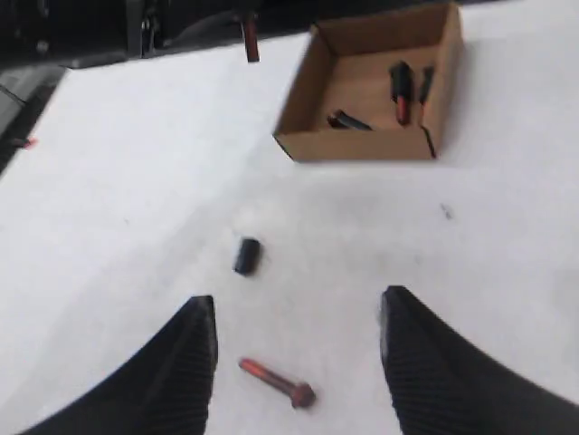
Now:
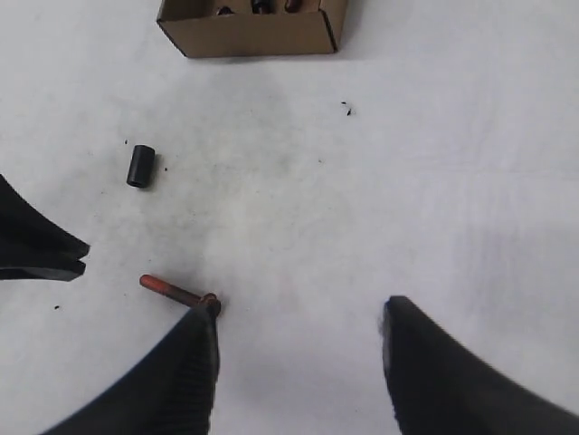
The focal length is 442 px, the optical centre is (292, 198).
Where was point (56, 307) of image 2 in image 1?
hidden
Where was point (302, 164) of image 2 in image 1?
[399, 262]
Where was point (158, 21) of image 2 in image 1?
[273, 134]
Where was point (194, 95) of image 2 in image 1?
[298, 194]
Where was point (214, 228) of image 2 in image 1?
[311, 319]
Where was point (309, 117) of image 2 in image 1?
[406, 218]
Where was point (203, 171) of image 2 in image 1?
[303, 263]
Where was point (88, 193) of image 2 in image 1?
[199, 276]
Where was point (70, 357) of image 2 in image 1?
hidden
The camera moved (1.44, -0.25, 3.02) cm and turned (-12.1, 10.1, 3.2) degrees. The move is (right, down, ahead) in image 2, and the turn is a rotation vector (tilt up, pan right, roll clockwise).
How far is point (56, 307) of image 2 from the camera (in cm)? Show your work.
In image 1: hidden, so can't triangulate
Depth by eye ≈ 37.9 cm
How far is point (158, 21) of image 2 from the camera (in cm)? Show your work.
In image 1: (273, 134)
Lens distortion: small
Corrected for the turn = (273, 134) rotated by (12.1, -10.1, -3.2) degrees = (183, 35)
Shift in x = 183 - 158 = 25 px
Pixels from centre = 183 - 292 = -109 px
Depth = (focal length * move right - pixels from centre * move ahead) / shift = (442 * 1.44 - (-109) * 3.02) / 25 = (636.48 - (-329.18)) / 25 = 965.66 / 25 = 38.6 cm
